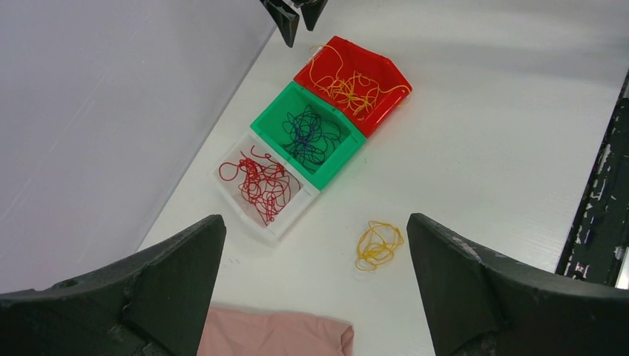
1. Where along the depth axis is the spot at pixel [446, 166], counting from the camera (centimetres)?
50.9 centimetres
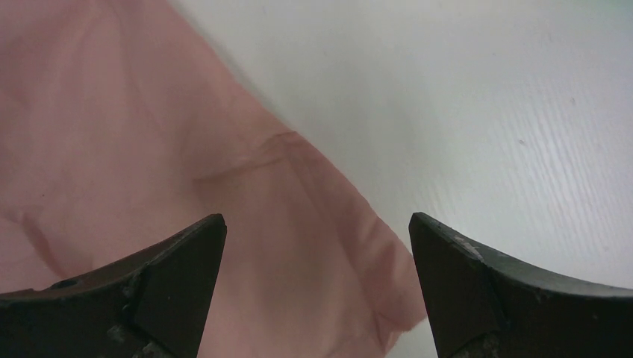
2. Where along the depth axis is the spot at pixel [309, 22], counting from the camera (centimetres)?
19.9 centimetres
